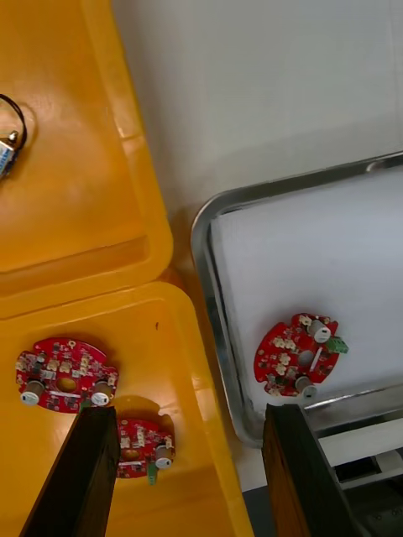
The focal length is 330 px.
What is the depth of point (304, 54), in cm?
25.8
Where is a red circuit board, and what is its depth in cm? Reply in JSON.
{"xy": [52, 362], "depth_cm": 29.4}
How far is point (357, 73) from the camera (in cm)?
26.5
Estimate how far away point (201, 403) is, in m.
0.259
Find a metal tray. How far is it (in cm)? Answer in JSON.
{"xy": [365, 205], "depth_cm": 29.2}
